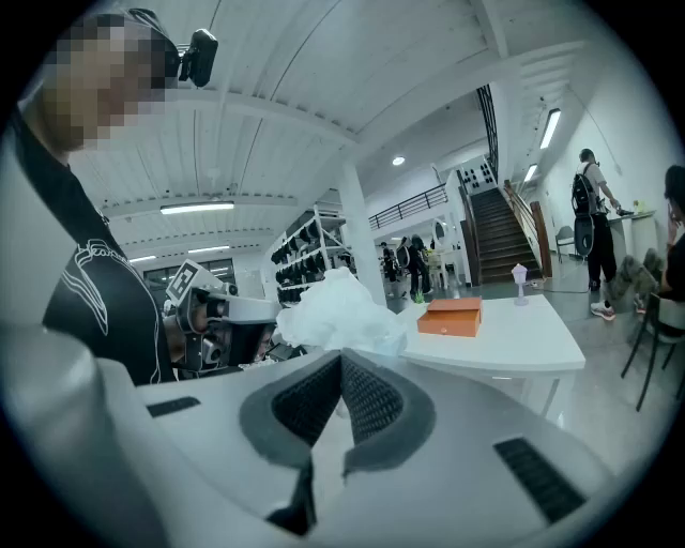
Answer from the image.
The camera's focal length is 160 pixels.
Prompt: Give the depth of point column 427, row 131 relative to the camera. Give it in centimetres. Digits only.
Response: 421

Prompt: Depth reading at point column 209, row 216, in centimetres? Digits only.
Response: 285

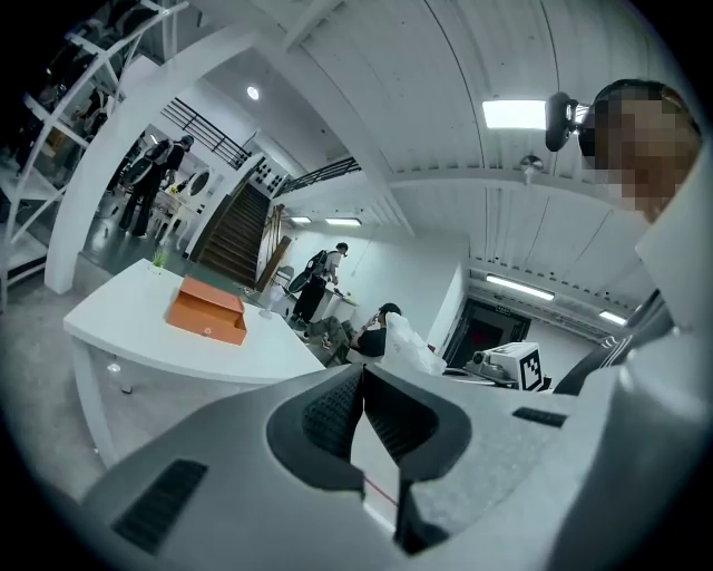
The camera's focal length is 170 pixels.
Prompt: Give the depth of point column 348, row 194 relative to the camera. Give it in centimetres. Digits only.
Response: 302

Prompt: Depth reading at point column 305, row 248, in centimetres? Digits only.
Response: 489

